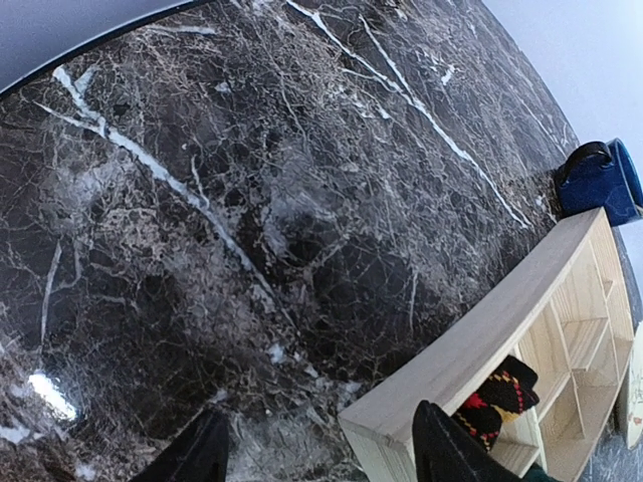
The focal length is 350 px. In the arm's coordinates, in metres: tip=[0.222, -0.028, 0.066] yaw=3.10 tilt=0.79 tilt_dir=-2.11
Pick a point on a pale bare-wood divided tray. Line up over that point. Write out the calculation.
Pale bare-wood divided tray: pixel (529, 318)
Where the gripper would land: (259, 390)
Gap right in the image ≈ 0.126 m
Gap up in the image ≈ 0.026 m
Image right, in the arm's axes = (cos(yaw), sin(yaw)) = (cos(3.10), sin(3.10)) = (-0.999, 0.042)
Image up, in the arm's axes = (-sin(yaw), cos(yaw)) = (-0.042, -0.999)
Move = gap right × image right + gap up × image up = 0.126 × (-0.999, 0.042) + 0.026 × (-0.042, -0.999) = (-0.127, -0.021) m
New position = tip + move = (0.222, -0.028) + (-0.127, -0.021) = (0.095, -0.049) m
Length of the move = √((-0.127)² + (-0.021)²) = 0.129 m
Already lined up (within 0.02 m)? 0.129 ≥ 0.02, so no
